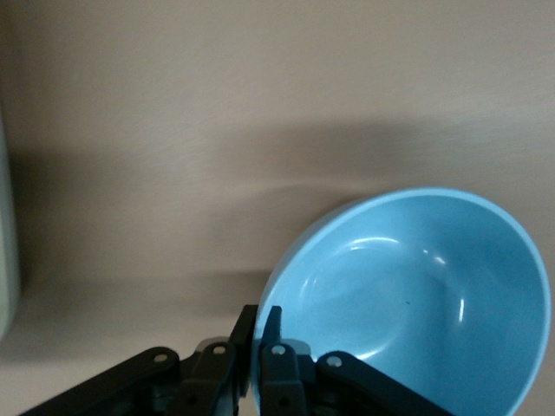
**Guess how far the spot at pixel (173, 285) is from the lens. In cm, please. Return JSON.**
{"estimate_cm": 19.3}

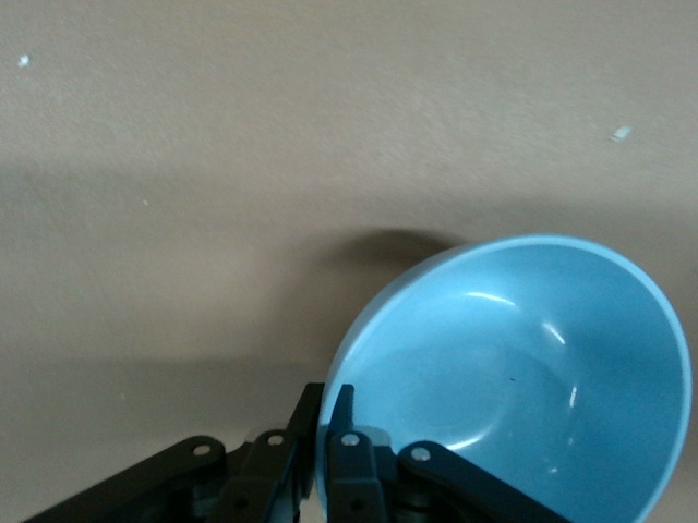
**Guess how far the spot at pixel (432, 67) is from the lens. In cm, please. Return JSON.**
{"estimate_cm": 15.6}

